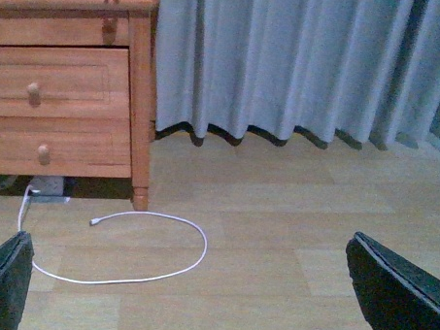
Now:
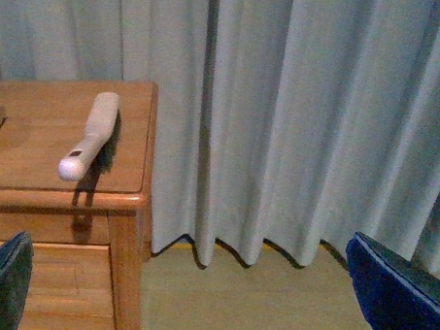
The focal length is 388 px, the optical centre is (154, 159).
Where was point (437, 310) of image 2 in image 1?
on the gripper
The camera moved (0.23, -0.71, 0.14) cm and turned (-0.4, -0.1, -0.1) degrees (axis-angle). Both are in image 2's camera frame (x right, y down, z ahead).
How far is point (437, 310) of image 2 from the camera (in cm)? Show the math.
Match in image 1: it moves with the camera, so can't triangulate
Depth ≈ 7.3 cm
